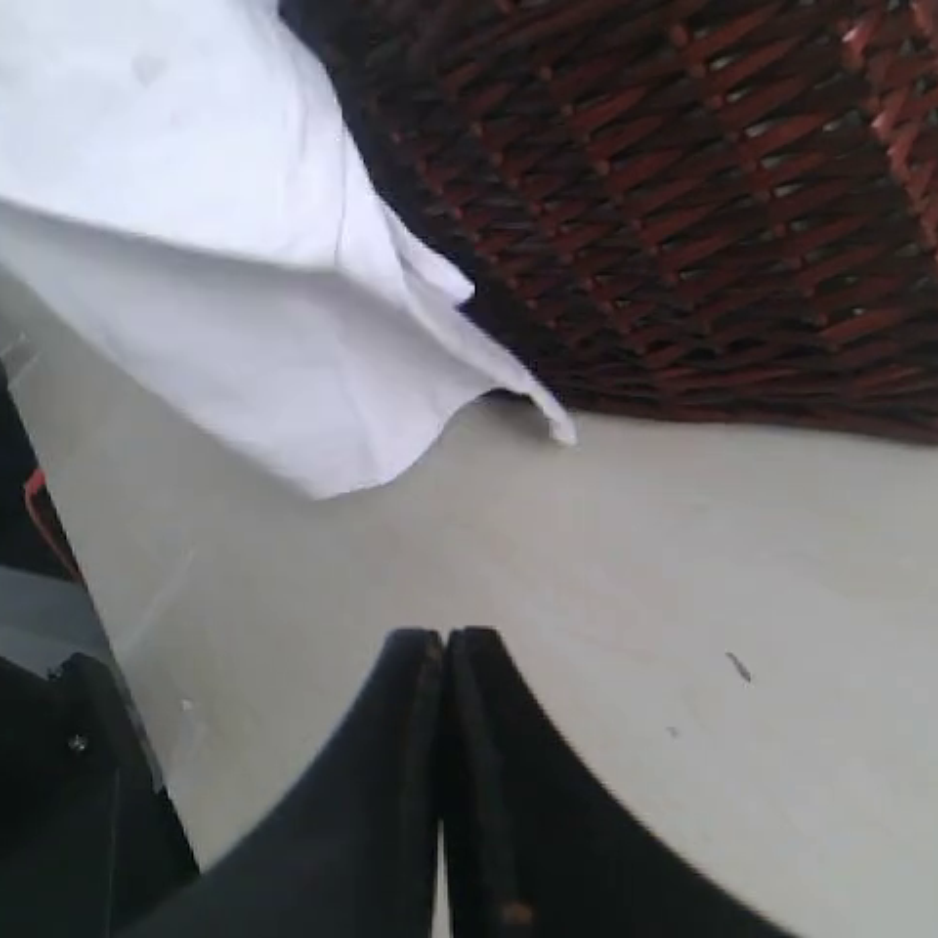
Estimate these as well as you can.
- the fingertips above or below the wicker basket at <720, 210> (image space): Below.
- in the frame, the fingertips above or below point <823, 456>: Below.
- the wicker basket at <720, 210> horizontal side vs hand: Right.
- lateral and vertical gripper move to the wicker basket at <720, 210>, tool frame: 9.2 centimetres to the right, 3.0 centimetres up.
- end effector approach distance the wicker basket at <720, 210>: 21.1 centimetres.
